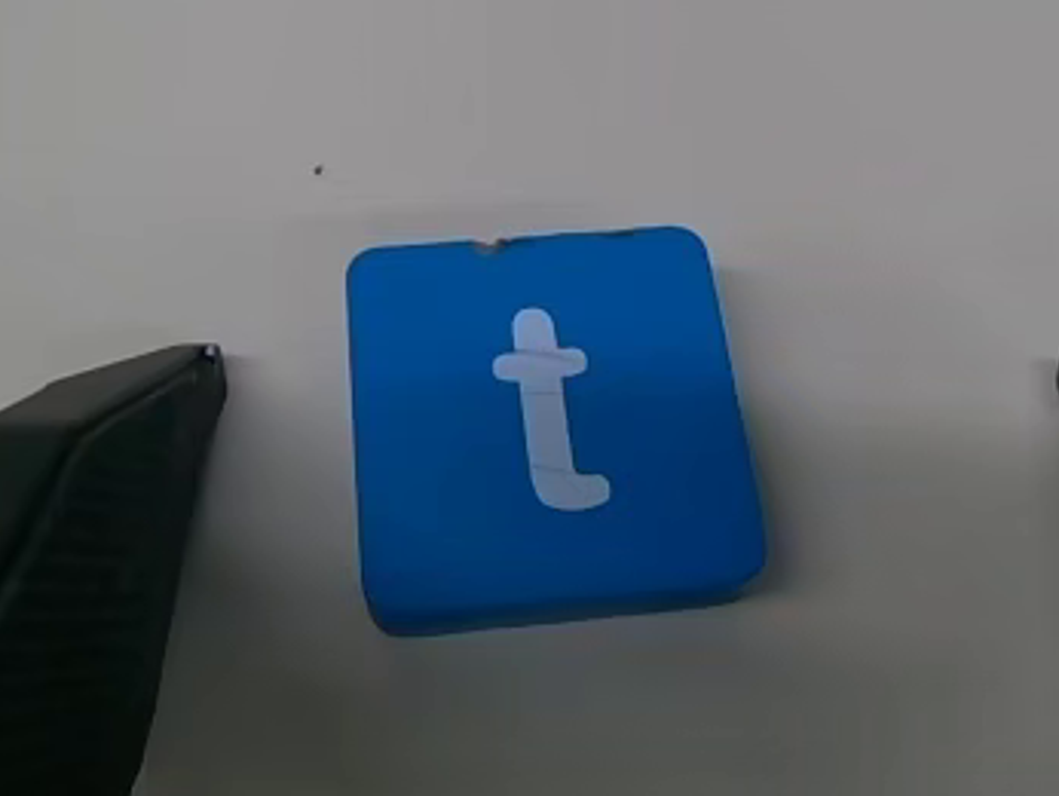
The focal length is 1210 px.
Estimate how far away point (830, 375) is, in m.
0.111
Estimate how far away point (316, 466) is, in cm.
10.8
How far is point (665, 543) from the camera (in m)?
0.093
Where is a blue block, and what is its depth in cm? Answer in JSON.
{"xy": [552, 454], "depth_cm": 9.6}
